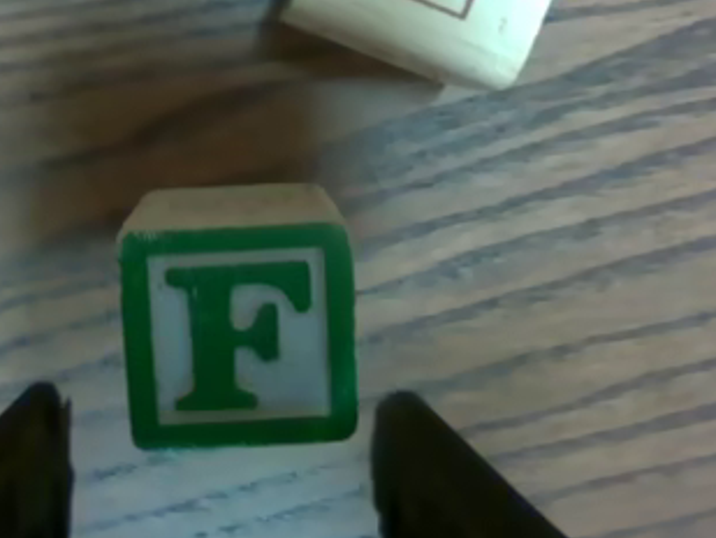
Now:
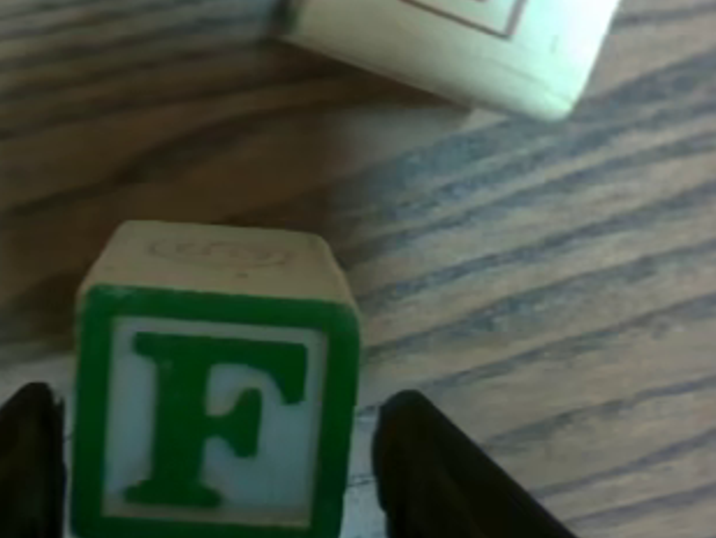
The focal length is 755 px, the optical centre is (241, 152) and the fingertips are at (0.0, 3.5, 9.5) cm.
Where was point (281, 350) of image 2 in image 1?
[288, 268]
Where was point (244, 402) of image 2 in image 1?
[263, 315]
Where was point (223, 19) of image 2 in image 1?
[230, 1]
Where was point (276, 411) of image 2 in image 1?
[290, 319]
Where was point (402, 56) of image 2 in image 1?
[378, 32]
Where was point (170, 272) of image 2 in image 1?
[190, 216]
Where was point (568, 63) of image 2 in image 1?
[513, 40]
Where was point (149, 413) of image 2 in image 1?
[185, 335]
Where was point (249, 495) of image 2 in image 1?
[276, 392]
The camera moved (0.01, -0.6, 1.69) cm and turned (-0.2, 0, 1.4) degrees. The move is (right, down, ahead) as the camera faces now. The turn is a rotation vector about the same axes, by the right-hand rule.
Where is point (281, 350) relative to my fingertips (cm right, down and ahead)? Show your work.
Match in image 1: (288, 268)
Lens distortion: small
Corrected for the turn = (288, 268) rotated by (0.2, 0, -1.4) degrees = (291, 264)
Shift in y = 264 − 350 = -86 px
Pixels from centre = 264 − 152 = 112 px
Depth = (focal length × move down − pixels from centre × move ahead) ÷ shift = (755 × (-0.6) − 112 × 1.69) ÷ (-86) = (-453 − 189.28) ÷ (-86) = -642.28 ÷ (-86) = 7.5 cm
Right of the camera = (x − centre x) × depth ÷ focal length = (281 − 241) × 7.5 ÷ 755 = 0.4 cm
Down from the camera = (y − centre y) × depth ÷ focal length = (350 − 152) × 7.5 ÷ 755 = 2.0 cm
Offset = (right, down, depth) − fingertips = (0.4, 2.0, 7.5) − (0.0, 3.5, 9.5) = (0.4, -1.5, -2.0) cm
If I closed now, would that point be between the fingertips? no
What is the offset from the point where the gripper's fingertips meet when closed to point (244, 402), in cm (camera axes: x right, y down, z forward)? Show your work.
Match in image 1: (263, 315)
Lens distortion: small
Corrected for the turn = (263, 315) rotated by (0.2, 0, -1.4) degrees = (267, 312)
Shift in y = 312 − 402 = -90 px
Pixels from centre = 312 − 152 = 160 px
Depth = (focal length × move down − pixels from centre × move ahead) ÷ shift = (755 × (-0.6) − 160 × 1.69) ÷ (-90) = (-453 − 270.4) ÷ (-90) = -723.4 ÷ (-90) = 8.0 cm
Right of the camera = (x − centre x) × depth ÷ focal length = (244 − 241) × 8.0 ÷ 755 = 0.0 cm
Down from the camera = (y − centre y) × depth ÷ focal length = (402 − 152) × 8.0 ÷ 755 = 2.6 cm
Offset = (right, down, depth) − fingertips = (0.0, 2.6, 8.0) − (0.0, 3.5, 9.5) = (0.0, -0.9, -1.5) cm
If I closed now, would that point be between the fingertips? maybe
